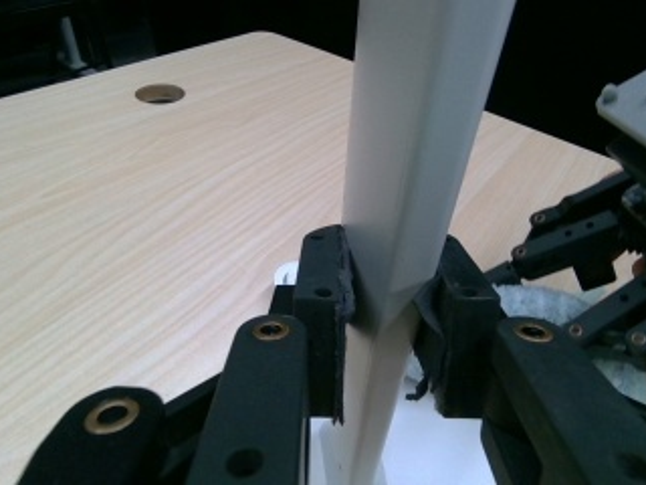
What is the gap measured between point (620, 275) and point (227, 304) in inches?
10.73

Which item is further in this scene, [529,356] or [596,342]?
[596,342]

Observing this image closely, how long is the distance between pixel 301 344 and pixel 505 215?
0.333 meters

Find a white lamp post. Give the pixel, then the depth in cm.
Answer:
(418, 152), 6.6 cm

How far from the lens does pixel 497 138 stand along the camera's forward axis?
18.25 inches

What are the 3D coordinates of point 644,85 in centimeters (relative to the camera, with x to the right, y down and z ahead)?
(11.6, -5.6, 15.2)

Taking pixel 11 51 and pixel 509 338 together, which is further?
pixel 11 51

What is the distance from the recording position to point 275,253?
29.9 centimetres

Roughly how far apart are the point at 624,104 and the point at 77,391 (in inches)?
10.47

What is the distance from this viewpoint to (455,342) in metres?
0.077

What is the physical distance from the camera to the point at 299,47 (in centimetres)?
61.5

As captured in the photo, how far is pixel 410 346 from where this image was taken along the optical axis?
3.73 inches

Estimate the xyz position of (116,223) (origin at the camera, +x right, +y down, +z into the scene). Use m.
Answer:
(-0.142, -0.013, 0.306)

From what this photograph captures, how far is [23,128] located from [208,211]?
0.662 ft

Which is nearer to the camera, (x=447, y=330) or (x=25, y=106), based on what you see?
(x=447, y=330)

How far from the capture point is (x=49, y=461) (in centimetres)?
5.1

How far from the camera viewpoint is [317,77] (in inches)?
21.18

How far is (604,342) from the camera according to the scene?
172 mm
